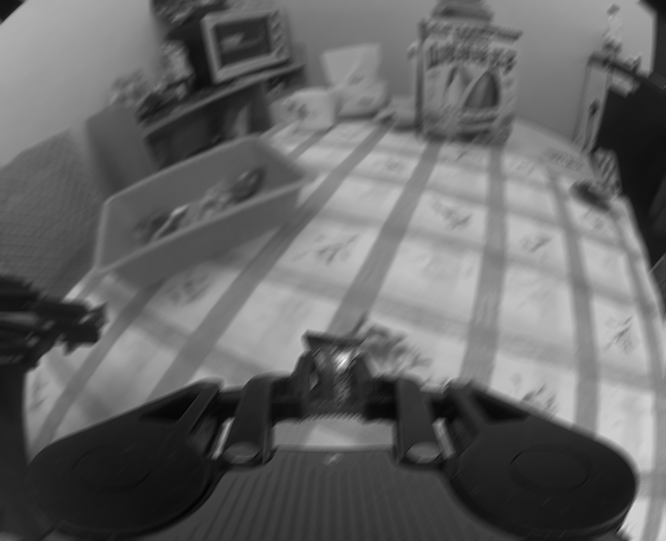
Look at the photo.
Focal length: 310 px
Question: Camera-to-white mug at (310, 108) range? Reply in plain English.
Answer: 0.546 m or so.

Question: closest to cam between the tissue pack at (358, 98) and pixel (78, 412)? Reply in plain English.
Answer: That would be pixel (78, 412).

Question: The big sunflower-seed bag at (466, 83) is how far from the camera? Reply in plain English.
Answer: About 0.425 m.

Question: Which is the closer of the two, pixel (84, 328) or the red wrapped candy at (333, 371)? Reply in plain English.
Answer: That's the red wrapped candy at (333, 371).

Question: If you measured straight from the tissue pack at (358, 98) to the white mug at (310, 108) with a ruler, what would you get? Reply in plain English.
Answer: It's about 0.135 m.

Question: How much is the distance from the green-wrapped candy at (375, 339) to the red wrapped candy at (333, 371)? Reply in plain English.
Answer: Roughly 0.119 m.

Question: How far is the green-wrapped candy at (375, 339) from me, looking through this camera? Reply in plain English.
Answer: 0.246 m or so.

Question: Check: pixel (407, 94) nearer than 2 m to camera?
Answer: yes

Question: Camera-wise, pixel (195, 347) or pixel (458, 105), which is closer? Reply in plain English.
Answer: Going with pixel (195, 347).

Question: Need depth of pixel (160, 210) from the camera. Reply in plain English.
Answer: Roughly 0.393 m.

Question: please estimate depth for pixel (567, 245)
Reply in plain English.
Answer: Pixel (567, 245) sits about 0.318 m away.

